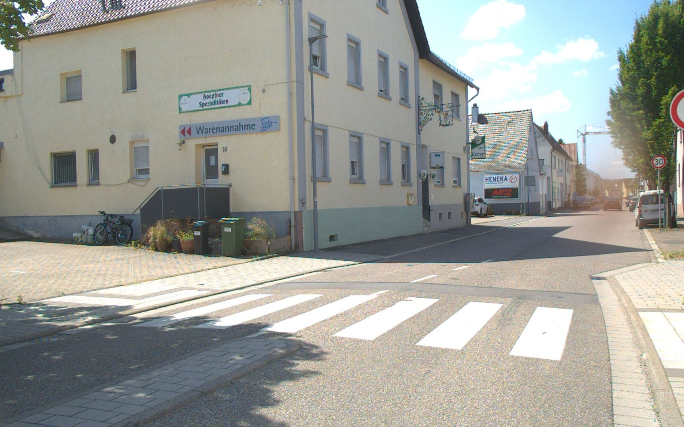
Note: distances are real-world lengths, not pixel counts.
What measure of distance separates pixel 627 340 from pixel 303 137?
43.8 feet

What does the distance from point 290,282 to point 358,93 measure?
11618mm

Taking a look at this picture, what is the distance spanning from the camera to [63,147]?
23.2 meters

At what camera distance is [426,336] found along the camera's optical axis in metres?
6.79

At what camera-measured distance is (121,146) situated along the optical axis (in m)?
21.9

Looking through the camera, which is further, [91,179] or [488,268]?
[91,179]

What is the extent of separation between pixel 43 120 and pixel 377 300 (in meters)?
19.6

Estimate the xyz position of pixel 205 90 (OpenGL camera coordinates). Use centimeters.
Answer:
(-455, 388, -2013)

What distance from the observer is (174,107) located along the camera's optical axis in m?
20.7

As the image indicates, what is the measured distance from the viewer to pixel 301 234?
18.6m

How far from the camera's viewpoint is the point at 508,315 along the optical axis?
8053 millimetres

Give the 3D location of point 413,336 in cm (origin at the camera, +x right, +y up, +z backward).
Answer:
(81, -133, -686)

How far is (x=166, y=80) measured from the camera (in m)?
20.9

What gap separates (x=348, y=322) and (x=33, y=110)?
21.1 m

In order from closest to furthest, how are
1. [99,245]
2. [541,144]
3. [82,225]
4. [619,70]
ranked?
[99,245] < [82,225] < [619,70] < [541,144]

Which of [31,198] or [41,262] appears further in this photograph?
[31,198]

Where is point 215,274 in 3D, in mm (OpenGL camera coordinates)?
(-2879, -1330, -13827)

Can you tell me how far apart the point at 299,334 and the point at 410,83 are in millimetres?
21732

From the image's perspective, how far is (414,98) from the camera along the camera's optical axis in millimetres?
27752

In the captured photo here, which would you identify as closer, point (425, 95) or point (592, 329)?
point (592, 329)

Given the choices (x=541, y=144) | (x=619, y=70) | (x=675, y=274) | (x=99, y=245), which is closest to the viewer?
(x=675, y=274)

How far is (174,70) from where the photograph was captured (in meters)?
20.7

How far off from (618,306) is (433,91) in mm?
22976
